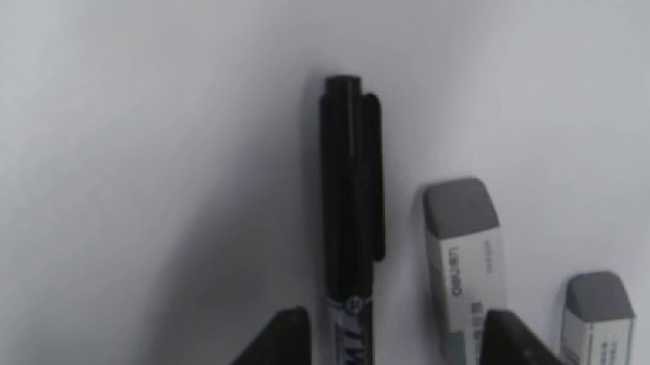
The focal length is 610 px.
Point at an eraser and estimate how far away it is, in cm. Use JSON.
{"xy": [463, 229], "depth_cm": 13.9}
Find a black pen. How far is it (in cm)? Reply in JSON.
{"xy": [353, 210], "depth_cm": 13.2}
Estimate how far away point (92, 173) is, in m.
0.122
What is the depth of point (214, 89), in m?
0.124
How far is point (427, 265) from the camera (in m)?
0.148
